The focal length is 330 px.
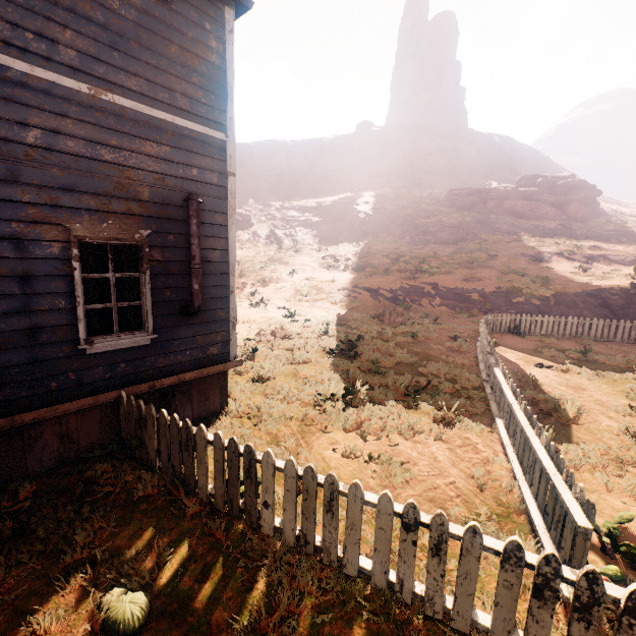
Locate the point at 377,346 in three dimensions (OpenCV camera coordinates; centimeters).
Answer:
(207, 99, 1137)

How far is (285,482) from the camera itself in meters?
3.43

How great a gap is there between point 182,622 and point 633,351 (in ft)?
53.4

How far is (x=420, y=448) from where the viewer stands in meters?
5.44

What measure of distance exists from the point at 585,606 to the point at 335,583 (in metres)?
1.96

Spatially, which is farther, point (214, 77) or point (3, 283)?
point (214, 77)

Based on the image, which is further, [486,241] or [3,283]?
[486,241]

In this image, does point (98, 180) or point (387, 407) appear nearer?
point (98, 180)

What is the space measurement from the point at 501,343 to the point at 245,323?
1127 cm

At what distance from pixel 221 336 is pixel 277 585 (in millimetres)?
3968

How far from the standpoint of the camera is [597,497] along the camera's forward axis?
14.5 ft

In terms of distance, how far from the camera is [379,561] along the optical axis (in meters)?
3.04

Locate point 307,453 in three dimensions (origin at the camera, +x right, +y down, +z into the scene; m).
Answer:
(-0.16, 2.17, 5.24)

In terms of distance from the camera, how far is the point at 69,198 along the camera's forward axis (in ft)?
13.6

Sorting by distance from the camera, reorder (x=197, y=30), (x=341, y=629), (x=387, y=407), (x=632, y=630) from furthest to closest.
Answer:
1. (x=387, y=407)
2. (x=197, y=30)
3. (x=341, y=629)
4. (x=632, y=630)

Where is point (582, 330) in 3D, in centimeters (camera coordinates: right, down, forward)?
(1262, 58, 1547)

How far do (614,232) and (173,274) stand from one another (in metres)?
43.9

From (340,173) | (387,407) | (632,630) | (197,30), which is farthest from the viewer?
(340,173)

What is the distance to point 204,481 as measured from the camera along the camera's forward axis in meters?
4.06

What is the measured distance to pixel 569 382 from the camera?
8.85 meters

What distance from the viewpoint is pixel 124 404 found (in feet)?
15.7

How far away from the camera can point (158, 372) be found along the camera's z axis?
17.4 feet

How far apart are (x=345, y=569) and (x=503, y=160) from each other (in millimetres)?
74603
